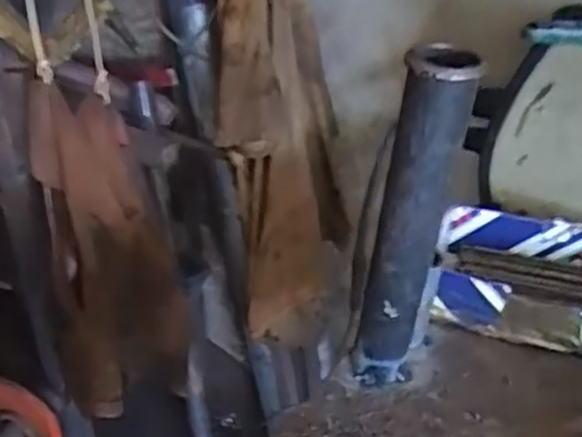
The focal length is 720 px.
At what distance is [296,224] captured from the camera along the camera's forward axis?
3.808 feet

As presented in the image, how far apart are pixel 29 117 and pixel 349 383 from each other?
549 mm

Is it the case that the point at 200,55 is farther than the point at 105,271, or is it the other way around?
the point at 200,55

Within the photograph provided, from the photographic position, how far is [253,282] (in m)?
1.174

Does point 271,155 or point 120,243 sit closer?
point 120,243

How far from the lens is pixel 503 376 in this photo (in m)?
0.663

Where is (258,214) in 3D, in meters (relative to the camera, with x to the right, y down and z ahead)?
(-0.052, -0.005, 1.147)

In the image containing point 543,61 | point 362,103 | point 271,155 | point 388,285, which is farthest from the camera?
point 362,103

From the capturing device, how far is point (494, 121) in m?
0.845

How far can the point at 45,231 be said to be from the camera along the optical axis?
39.95 inches

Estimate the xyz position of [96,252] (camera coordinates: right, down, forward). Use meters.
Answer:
(-0.265, 0.047, 0.971)

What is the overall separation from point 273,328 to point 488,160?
52.4cm

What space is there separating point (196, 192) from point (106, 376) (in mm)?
420

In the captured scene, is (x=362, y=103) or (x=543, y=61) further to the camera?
(x=362, y=103)

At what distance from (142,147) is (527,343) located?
71.2cm

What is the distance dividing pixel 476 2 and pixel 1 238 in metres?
0.950

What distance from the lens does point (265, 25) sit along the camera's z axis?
95.3 cm

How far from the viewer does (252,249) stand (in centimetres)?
118.3

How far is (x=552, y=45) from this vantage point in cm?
74.9

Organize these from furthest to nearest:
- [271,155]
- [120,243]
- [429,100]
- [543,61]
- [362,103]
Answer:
1. [362,103]
2. [271,155]
3. [120,243]
4. [543,61]
5. [429,100]

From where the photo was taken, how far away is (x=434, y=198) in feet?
1.812

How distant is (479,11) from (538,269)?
1.279ft

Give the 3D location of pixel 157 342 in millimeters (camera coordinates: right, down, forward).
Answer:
(-230, 214, 1223)
